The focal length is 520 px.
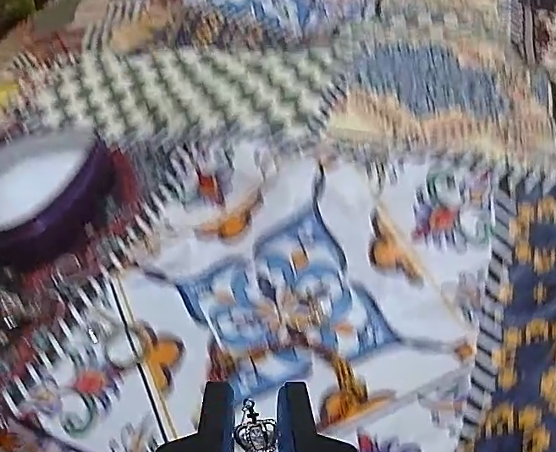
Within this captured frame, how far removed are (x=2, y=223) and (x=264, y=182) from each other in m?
0.15

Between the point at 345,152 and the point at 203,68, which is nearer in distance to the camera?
the point at 345,152

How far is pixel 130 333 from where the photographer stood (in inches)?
9.72

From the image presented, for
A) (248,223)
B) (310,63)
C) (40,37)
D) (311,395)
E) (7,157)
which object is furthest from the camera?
(40,37)

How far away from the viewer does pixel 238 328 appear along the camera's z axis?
24.7 cm

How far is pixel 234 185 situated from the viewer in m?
0.30

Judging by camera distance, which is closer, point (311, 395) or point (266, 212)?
point (311, 395)

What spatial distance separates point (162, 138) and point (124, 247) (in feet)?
0.31

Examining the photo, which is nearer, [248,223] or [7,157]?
[248,223]

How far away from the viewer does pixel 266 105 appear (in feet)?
1.10

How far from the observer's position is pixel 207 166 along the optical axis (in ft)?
1.05

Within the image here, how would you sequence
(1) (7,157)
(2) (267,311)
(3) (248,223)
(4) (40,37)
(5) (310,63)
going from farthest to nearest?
(4) (40,37) → (5) (310,63) → (1) (7,157) → (3) (248,223) → (2) (267,311)

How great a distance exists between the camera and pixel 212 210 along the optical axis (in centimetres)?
30.2

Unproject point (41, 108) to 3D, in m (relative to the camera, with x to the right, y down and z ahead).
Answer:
(-0.191, -0.099, 0.389)

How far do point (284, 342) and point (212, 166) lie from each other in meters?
0.13

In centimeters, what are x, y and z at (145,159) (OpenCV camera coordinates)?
(-8.9, -4.6, 34.8)

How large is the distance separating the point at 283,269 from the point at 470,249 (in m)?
0.10

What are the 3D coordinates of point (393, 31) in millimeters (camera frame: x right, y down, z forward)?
(126, -212, 533)

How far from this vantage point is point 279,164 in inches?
11.75

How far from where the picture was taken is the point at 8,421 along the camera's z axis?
8.13 inches

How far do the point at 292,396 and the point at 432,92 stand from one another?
0.987 feet

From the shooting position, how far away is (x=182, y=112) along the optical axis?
35.4 cm

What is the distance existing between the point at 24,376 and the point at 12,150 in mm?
182
